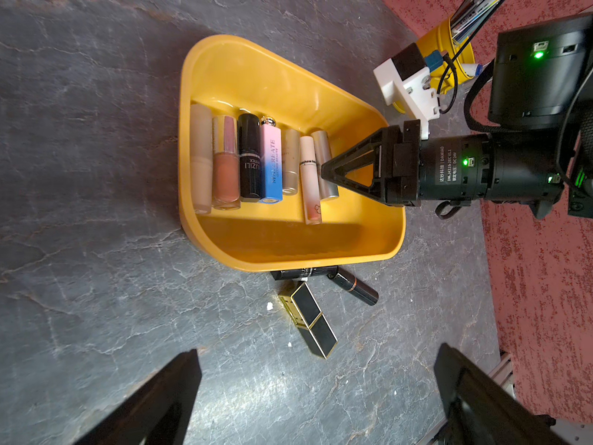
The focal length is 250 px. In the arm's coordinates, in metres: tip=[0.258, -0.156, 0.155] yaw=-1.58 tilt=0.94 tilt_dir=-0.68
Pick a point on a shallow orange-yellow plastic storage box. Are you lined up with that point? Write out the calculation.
Shallow orange-yellow plastic storage box: at (237, 78)
Where the gripper would land if lowered vertically: (201, 318)
Offset right in the image ≈ 0.000 m
Offset up in the image ≈ 0.187 m
Image right, in the arm's axes = (cos(yaw), sin(yaw)) = (cos(-1.58), sin(-1.58)) = (-0.009, -1.000)
Image up, in the arm's axes = (-sin(yaw), cos(yaw)) = (1.000, -0.009)
Move = offset right × image right + offset up × image up = 0.000 × (-0.009, -1.000) + 0.187 × (1.000, -0.009) = (0.187, -0.002) m
Target = tip + move = (0.258, -0.156) + (0.187, -0.002) = (0.445, -0.158) m
Length of the move = √(0.187² + (-0.002)²) = 0.187 m
Lined up (within 0.02 m)? 0.187 ≥ 0.02, so no
